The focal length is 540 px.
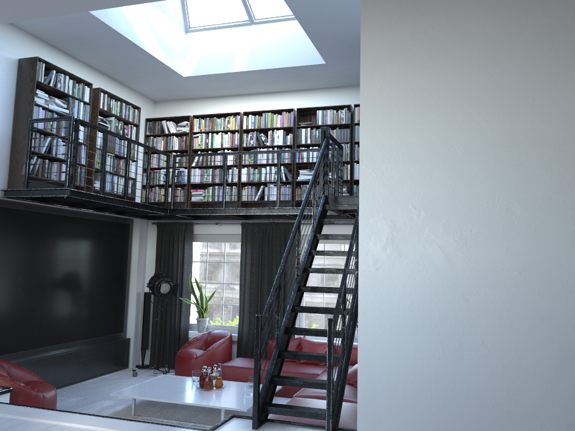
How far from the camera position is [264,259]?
8.49m

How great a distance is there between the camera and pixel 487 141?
3.31m

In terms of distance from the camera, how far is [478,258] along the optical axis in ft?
10.7

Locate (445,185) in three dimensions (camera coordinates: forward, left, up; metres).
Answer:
(3.36, -0.98, 0.19)

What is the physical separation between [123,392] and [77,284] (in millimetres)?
2183

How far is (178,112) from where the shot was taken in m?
9.31

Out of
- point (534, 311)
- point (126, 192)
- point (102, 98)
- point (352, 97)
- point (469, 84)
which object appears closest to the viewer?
point (534, 311)

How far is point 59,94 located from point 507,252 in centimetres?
596

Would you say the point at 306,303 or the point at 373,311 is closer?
the point at 373,311

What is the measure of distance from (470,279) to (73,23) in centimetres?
548

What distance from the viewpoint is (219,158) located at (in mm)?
8709

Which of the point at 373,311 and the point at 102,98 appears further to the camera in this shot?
the point at 102,98

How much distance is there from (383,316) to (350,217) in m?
4.52

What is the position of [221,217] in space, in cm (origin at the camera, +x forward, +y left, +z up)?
(882, 107, -4)

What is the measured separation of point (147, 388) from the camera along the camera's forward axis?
6.47 m

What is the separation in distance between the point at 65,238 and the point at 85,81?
2.18 metres

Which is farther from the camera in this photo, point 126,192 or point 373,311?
point 126,192

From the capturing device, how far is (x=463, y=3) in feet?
11.3

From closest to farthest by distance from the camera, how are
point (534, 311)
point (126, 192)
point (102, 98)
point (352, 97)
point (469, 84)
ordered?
point (534, 311) < point (469, 84) < point (126, 192) < point (102, 98) < point (352, 97)

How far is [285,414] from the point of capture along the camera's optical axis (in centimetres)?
413

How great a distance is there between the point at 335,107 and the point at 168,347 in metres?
4.67

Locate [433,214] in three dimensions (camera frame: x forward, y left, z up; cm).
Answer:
(337, -91, 0)

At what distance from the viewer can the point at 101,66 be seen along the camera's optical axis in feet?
25.6
